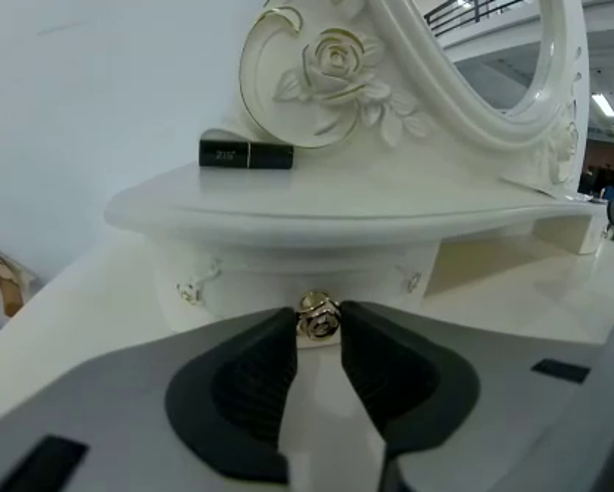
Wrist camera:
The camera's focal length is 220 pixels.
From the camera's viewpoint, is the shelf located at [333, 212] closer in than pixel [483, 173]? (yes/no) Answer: yes
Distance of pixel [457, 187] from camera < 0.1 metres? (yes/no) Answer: no
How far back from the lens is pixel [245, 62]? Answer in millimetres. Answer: 140 millimetres
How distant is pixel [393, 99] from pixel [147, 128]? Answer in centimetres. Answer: 25.1 centimetres
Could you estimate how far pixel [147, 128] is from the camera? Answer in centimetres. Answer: 17.4 centimetres
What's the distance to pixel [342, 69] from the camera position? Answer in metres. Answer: 0.144 metres
